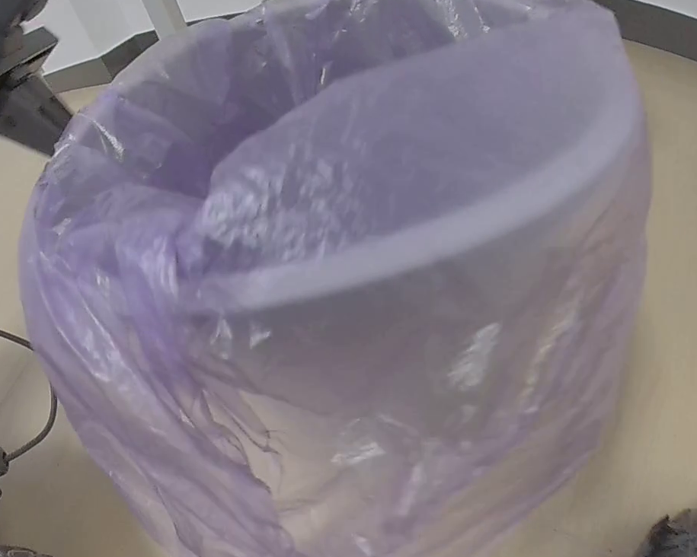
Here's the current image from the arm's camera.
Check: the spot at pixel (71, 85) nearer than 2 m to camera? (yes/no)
yes
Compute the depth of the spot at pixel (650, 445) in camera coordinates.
0.232 m or so.
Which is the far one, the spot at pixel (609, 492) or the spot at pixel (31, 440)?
The spot at pixel (31, 440) is farther.
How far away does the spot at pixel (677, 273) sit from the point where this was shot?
The camera is 0.323 m from the spot at pixel (677, 273).
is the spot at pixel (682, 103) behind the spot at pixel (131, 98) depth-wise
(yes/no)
yes
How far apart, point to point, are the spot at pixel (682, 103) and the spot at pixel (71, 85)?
Approximately 1.754 m.
